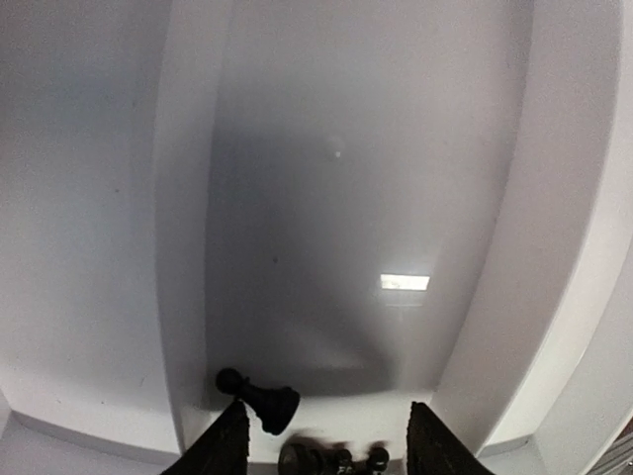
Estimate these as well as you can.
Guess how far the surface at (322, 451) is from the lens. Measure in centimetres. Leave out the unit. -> 11.1
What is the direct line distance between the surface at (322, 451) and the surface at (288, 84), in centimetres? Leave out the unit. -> 12.3
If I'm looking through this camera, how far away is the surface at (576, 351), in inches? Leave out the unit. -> 4.5
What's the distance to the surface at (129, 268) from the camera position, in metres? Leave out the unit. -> 0.078
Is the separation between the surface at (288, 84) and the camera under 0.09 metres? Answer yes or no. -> yes
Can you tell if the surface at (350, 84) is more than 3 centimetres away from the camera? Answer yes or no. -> yes
